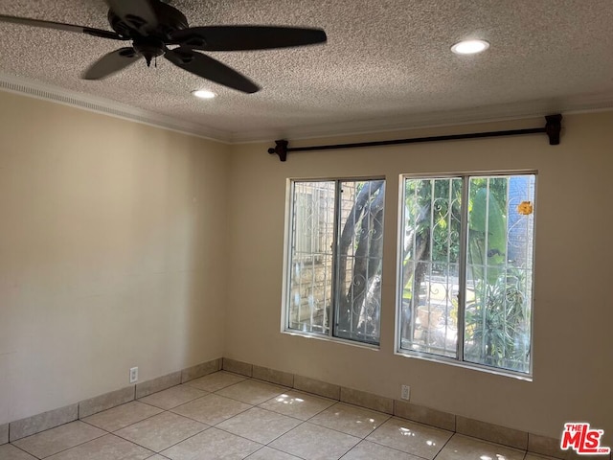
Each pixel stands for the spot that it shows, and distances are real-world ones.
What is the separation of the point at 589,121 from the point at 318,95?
181 cm

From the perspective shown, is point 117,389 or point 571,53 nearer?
point 571,53

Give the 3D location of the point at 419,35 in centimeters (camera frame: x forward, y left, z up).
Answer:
(212, -53, 91)

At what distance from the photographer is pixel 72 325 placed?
3.35m

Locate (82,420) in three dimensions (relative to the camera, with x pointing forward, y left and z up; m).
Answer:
(3.37, 1.67, -1.42)

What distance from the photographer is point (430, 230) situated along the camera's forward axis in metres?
3.63

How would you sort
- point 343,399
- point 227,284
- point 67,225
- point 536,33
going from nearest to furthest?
point 536,33
point 67,225
point 343,399
point 227,284

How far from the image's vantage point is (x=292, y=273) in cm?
438

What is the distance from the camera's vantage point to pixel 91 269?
3465mm

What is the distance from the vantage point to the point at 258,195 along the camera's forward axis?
4.51 m

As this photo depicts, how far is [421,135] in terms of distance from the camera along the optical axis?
3.60 metres

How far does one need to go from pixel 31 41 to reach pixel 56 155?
107 cm

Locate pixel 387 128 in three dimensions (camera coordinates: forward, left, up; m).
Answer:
(3.75, -0.67, 0.84)

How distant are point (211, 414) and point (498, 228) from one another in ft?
8.67

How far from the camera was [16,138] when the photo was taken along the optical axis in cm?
301

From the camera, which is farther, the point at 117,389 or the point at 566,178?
the point at 117,389

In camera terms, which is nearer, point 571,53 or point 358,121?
point 571,53

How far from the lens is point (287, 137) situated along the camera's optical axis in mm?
4305

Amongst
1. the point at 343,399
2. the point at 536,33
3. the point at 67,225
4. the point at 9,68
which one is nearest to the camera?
the point at 536,33

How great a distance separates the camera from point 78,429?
321 centimetres

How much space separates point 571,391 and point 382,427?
1.33m

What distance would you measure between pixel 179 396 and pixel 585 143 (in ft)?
12.1

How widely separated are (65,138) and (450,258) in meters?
3.03
